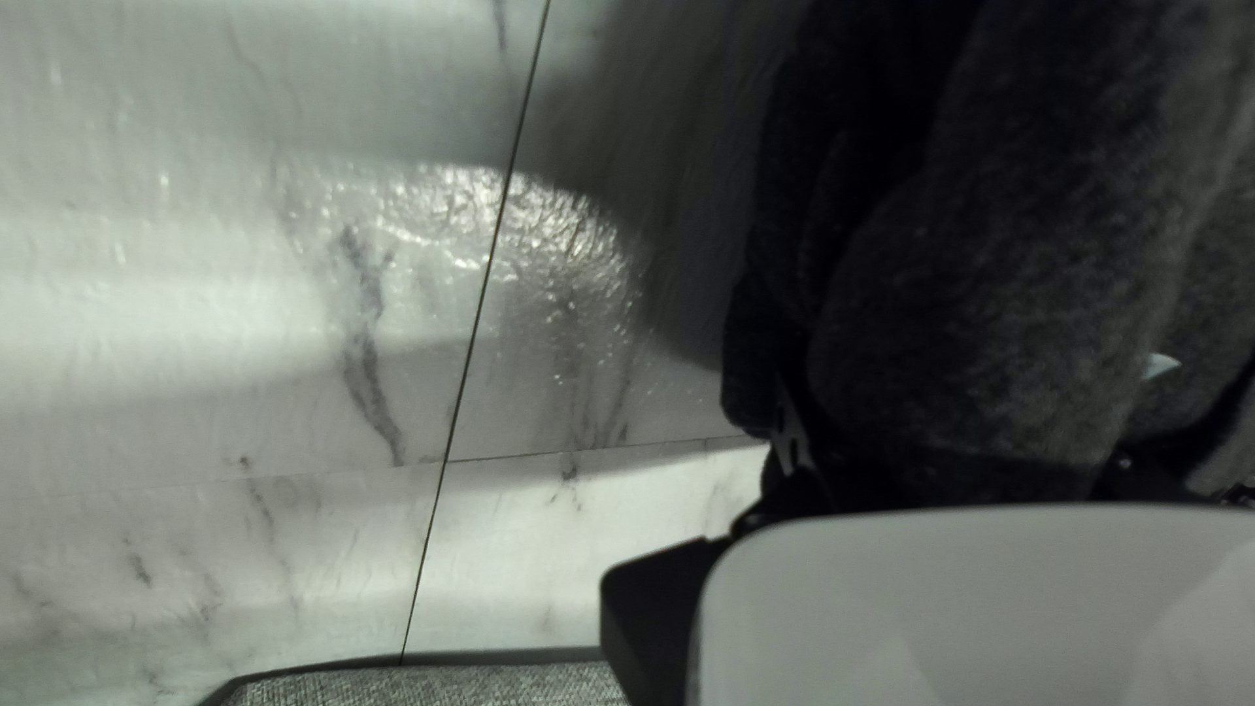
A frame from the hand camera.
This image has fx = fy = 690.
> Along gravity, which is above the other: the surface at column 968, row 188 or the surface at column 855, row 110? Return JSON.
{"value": "surface at column 968, row 188"}
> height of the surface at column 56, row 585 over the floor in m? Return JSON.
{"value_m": 0.000}
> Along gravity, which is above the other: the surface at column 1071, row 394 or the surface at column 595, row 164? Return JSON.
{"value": "surface at column 1071, row 394"}
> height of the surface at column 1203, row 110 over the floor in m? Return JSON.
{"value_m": 0.088}
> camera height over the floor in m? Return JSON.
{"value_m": 0.131}
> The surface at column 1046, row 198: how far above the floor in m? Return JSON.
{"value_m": 0.083}
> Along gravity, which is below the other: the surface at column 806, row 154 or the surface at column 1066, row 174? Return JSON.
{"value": "surface at column 806, row 154"}
